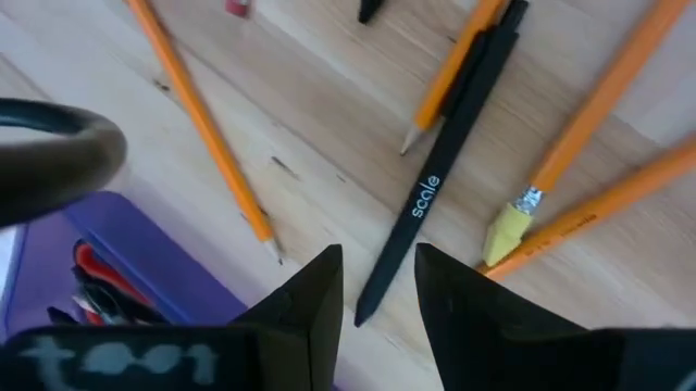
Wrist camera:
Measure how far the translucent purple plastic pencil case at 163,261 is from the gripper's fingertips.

Around 5.0 inches

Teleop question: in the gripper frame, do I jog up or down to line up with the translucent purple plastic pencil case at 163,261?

Down

